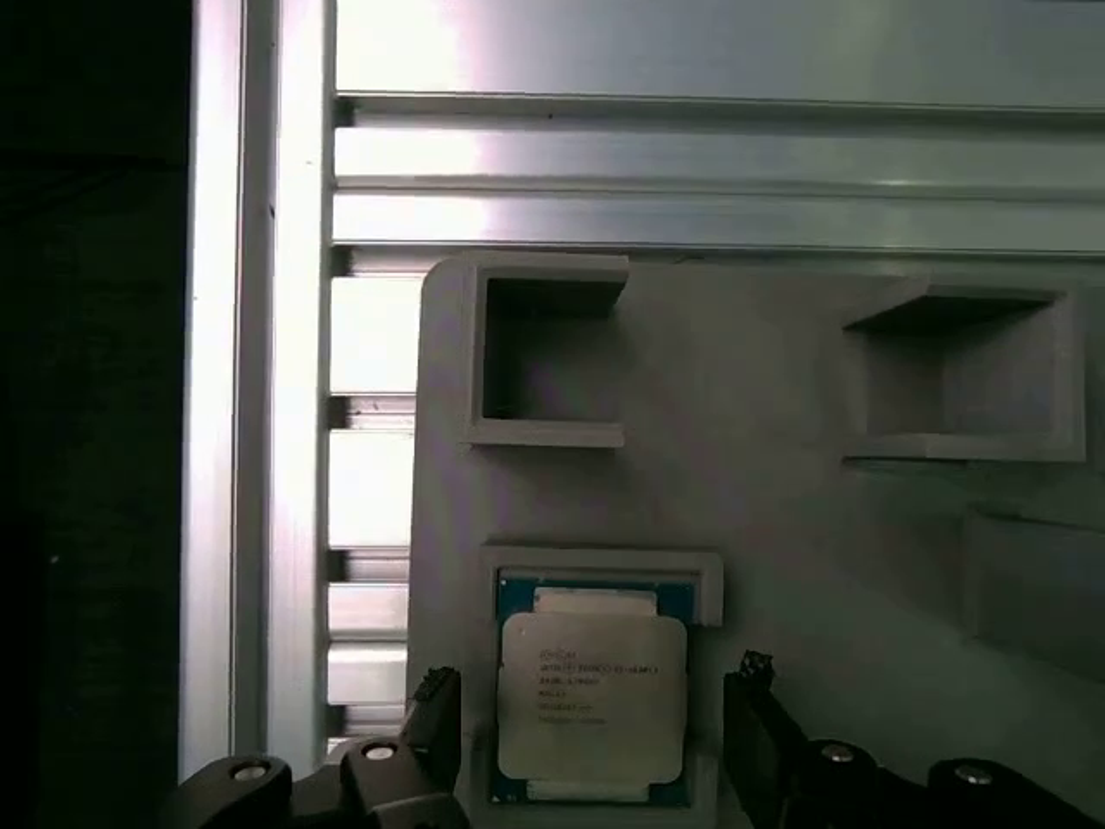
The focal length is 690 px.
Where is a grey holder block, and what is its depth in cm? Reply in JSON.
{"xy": [964, 372], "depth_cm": 16.6}
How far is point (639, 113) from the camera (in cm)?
18.5
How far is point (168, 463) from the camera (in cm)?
100.1
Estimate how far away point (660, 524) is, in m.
0.173
